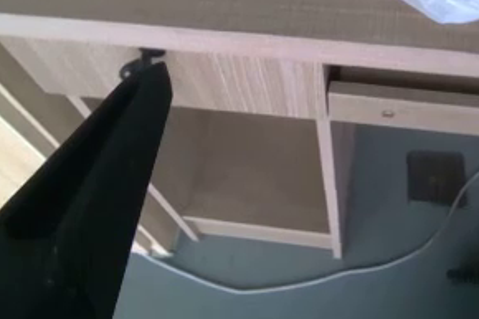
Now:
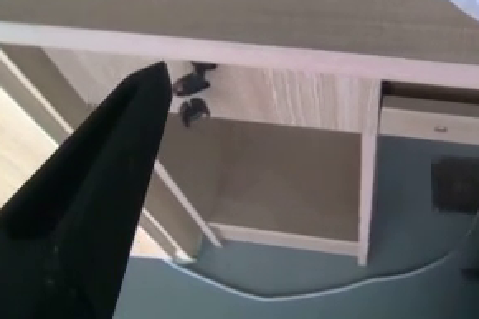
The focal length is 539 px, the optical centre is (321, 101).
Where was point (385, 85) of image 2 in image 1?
[330, 70]
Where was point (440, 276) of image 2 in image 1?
[413, 268]
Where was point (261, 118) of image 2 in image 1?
[215, 105]
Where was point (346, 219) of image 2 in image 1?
[316, 210]
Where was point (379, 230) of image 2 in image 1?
[352, 223]
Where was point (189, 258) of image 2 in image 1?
[165, 252]
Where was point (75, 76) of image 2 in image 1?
[30, 65]
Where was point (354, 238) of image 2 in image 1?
[325, 230]
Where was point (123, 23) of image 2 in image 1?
[68, 10]
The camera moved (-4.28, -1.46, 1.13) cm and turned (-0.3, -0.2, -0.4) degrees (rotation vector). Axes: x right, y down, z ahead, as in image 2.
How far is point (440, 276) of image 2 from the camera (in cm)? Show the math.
Match in image 1: (413, 268)
Lens distortion: small
Without the rotation = (413, 268) rotated by (0.3, 0.2, 0.4) degrees = (414, 266)
Disparity in x = 414 - 440 = -26 px
Pixels from centre = 414 - 321 = 93 px
Depth = (focal length × move right - pixels from centre × move ahead) / disparity = (539 × (-4.28) - 93 × 1.13) / (-26) = (-2306.92 - 105.09) / (-26) = -2412.01 / (-26) = 92.8 cm
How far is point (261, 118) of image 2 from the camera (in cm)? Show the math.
Match in image 1: (215, 105)
Lens distortion: small
Without the rotation = (215, 105) rotated by (0.3, 0.2, 0.4) degrees = (217, 101)
Disparity in x = 217 - 261 = -44 px
Pixels from centre = 217 - 321 = -104 px
Depth = (focal length × move right - pixels from centre × move ahead) / disparity = (539 × (-4.28) - (-104) × 1.13) / (-44) = (-2306.92 - (-117.52)) / (-44) = -2189.4 / (-44) = 49.8 cm
